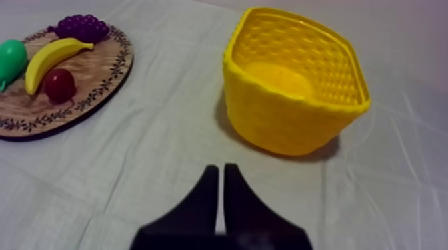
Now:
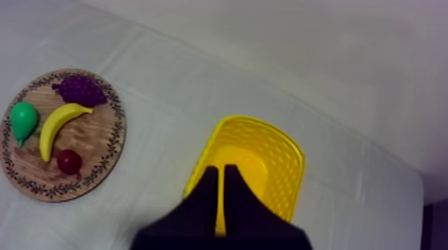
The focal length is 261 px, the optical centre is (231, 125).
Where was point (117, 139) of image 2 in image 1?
[123, 63]
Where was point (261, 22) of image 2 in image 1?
out of view
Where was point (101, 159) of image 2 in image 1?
[102, 82]
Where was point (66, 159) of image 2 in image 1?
[55, 77]
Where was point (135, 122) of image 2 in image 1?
[143, 52]
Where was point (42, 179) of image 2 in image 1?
[21, 115]
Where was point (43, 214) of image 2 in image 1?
[15, 156]
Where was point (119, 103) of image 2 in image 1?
[124, 36]
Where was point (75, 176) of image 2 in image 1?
[65, 104]
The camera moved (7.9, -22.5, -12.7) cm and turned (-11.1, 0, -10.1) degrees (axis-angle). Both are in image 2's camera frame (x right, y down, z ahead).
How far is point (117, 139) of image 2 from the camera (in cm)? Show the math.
In image 1: (123, 63)
Lens distortion: too large to triangulate
Estimated depth ≈ 47.5 cm
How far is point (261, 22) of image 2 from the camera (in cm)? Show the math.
In image 1: out of view, so can't triangulate
Estimated depth ≈ 54.9 cm
